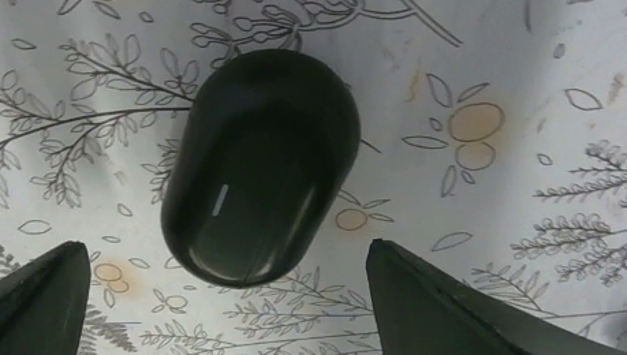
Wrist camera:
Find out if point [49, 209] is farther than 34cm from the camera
no

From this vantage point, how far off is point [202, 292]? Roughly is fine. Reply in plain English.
Point [202, 292] sits 19cm from the camera.

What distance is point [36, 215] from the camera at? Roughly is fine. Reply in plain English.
The distance from the camera to point [36, 215] comes out to 17cm.

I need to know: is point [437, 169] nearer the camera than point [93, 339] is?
yes

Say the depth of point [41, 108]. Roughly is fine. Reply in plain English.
Point [41, 108] has a depth from the camera of 15cm.

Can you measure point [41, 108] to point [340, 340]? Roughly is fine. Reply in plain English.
The distance from point [41, 108] to point [340, 340] is 12cm.

